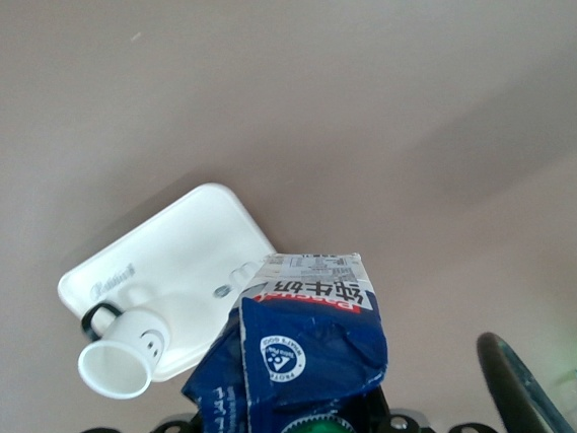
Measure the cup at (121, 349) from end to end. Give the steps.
Physical size: about 12.1 cm
Edges: (113, 398), (129, 309)
Size in the image = sqrt((129 - 113)^2 + (398 - 309)^2) = 90 px
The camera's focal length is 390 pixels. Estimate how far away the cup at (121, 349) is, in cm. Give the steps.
Depth = focal length * physical size / size in the image = 390 * 12.1 / 90 = 52.4 cm
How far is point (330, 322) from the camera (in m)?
0.150
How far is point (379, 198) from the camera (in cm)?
50.2
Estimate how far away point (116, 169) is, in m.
0.494
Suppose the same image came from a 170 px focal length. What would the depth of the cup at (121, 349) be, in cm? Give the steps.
Depth = focal length * physical size / size in the image = 170 * 12.1 / 90 = 22.9 cm
